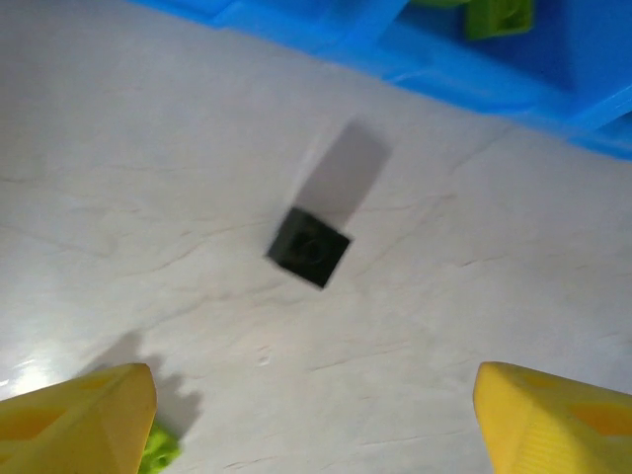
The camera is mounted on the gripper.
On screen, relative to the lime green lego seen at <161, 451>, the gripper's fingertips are higher.
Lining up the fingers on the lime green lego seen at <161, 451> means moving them 0.08 m to the left and 0.12 m down.
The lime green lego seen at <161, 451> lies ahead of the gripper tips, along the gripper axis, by 0.06 m.
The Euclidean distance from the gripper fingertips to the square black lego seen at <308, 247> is 0.11 m.
